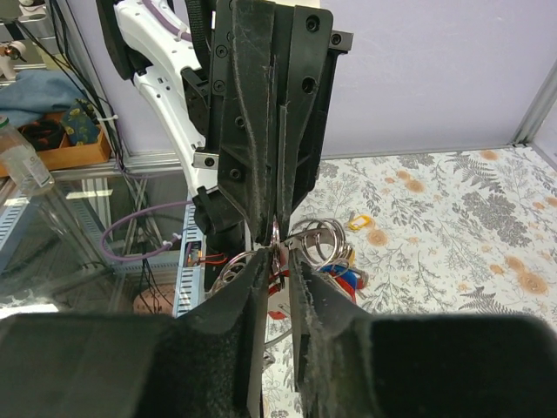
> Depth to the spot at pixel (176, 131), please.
I'd say 49 centimetres.
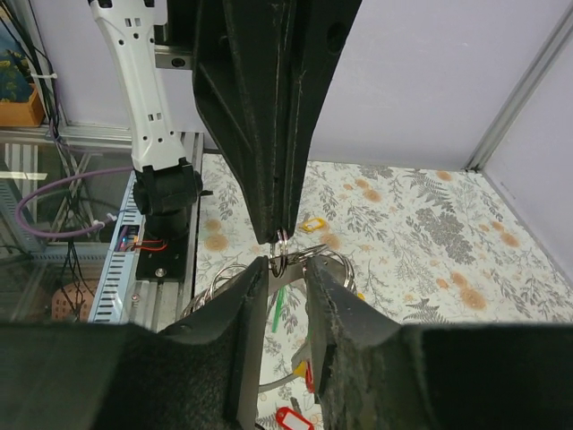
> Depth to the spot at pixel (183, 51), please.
I'd say 15 centimetres.
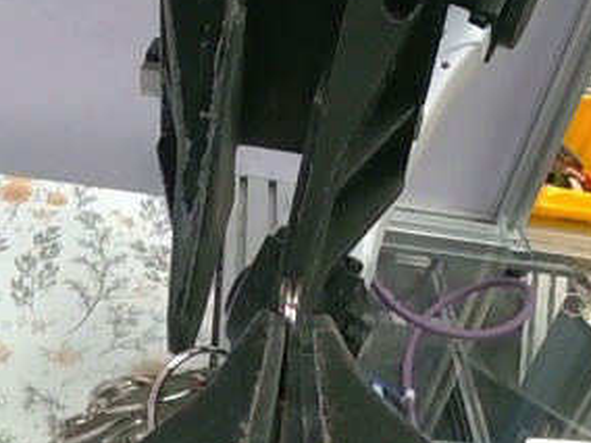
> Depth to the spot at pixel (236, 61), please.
I'd say 17 centimetres.
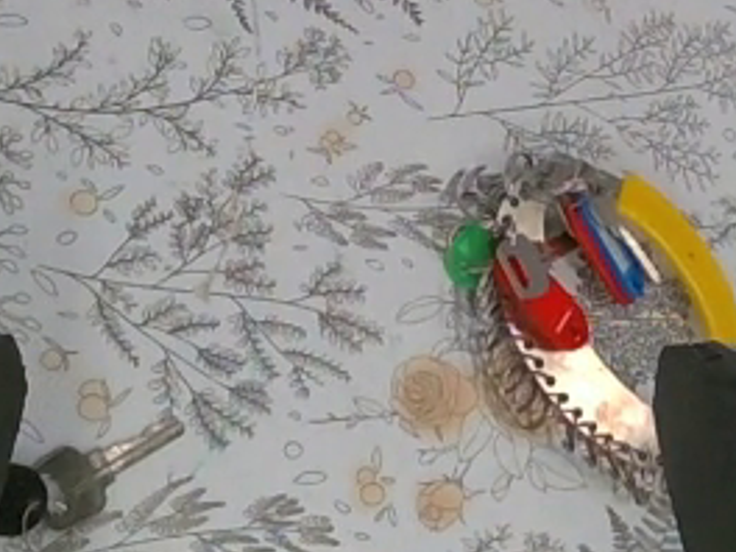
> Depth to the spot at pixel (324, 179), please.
I'd say 40 centimetres.
